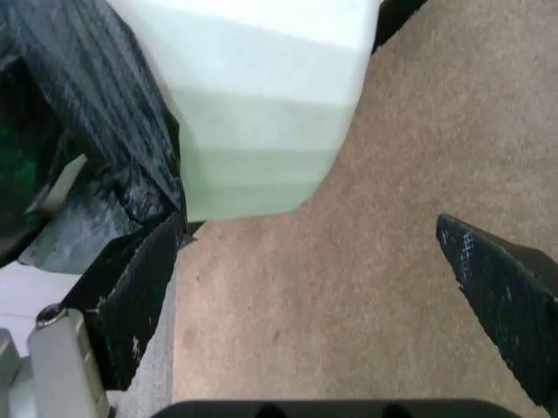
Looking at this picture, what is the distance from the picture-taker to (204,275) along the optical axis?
2.512 ft

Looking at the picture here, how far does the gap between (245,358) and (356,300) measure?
0.857 ft

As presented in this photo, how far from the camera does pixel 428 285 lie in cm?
37.1

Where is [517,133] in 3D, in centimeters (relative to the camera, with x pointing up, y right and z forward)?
(7.1, 30.5, 35.0)

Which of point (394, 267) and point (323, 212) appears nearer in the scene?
point (394, 267)

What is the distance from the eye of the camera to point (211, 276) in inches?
29.13

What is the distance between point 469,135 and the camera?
0.389 m

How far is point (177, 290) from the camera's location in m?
0.842

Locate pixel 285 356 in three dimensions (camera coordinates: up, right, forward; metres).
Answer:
(-0.199, 0.019, 0.504)

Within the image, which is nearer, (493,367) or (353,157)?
(493,367)

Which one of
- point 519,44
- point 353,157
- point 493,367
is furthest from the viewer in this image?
point 353,157

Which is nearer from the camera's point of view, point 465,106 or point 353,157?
point 465,106

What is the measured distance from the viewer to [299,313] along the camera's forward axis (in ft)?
1.661

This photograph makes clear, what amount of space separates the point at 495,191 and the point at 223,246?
572 millimetres

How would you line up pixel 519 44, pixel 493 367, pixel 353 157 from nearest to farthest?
pixel 493 367, pixel 519 44, pixel 353 157

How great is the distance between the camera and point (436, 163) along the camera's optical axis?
16.19 inches

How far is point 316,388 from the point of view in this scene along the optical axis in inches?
17.56

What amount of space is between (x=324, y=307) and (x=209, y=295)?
35.9cm

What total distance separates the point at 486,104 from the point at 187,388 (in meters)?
0.739

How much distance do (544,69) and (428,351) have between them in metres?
0.302

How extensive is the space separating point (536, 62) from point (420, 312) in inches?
11.09

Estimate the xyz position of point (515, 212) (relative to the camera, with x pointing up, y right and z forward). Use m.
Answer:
(-0.003, 0.284, 0.328)

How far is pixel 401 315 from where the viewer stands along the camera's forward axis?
38.5 cm
